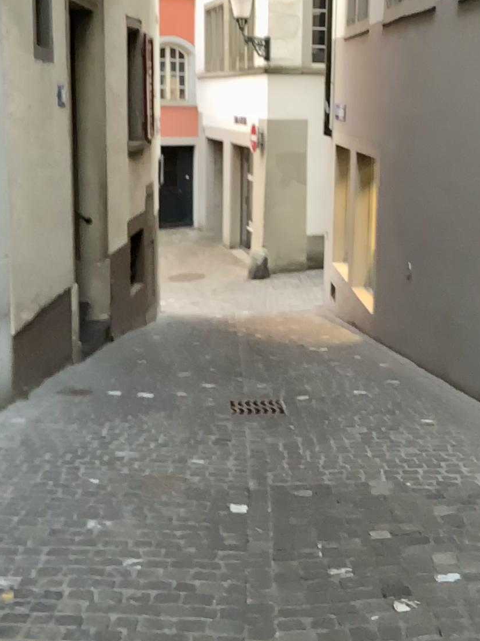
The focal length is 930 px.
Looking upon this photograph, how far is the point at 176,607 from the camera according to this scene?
3.14 m

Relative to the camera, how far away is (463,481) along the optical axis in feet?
14.8

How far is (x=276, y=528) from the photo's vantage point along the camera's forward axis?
3893 mm

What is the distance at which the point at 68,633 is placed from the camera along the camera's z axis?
2.92 meters

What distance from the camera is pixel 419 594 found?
323 centimetres

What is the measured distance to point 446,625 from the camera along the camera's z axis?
9.84 feet
